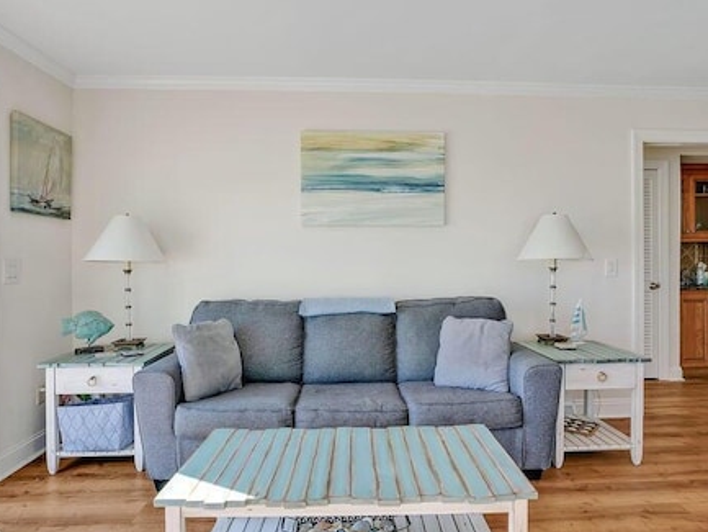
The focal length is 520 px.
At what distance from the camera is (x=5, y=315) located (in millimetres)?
2715

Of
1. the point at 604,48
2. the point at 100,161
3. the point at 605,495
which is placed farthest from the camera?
the point at 100,161

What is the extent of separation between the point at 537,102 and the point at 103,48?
267 cm

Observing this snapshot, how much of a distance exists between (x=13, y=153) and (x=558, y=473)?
330 cm

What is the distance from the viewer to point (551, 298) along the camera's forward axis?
3.35 metres

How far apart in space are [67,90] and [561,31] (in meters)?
2.95

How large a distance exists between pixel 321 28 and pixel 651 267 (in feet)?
12.3

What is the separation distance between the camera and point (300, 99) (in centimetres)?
338

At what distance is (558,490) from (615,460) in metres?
0.59

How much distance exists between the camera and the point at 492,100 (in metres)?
3.42

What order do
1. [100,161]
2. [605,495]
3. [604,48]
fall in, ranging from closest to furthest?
[605,495]
[604,48]
[100,161]

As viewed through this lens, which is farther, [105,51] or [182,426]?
[105,51]

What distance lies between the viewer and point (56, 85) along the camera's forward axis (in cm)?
318

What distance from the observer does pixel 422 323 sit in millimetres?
3027

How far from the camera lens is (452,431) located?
2.00 m

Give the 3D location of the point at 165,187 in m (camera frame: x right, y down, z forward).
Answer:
(-1.21, -0.51, 3.37)

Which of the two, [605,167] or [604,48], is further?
[605,167]

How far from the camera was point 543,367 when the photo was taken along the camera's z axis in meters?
2.52

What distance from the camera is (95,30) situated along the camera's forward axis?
2695 millimetres

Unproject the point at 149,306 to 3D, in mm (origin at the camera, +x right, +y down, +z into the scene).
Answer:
(-1313, 264, 3366)

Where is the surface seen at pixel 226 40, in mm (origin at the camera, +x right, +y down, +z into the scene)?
(-676, -1202, 2775)

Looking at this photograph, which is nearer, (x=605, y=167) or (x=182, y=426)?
(x=182, y=426)

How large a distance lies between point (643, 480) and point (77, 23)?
11.9 feet
